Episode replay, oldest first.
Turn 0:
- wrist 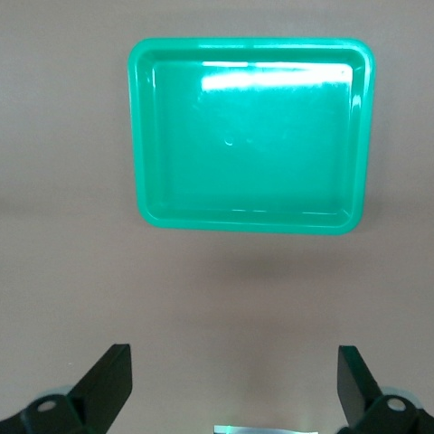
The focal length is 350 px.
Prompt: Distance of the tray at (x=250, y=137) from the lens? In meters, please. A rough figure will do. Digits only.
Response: 0.51

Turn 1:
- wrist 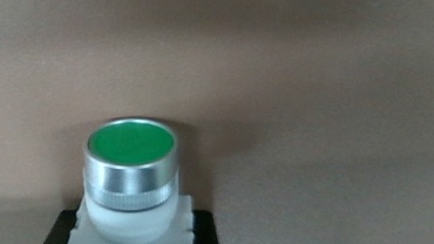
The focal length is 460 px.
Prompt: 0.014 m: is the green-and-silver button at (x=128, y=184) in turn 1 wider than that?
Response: Yes

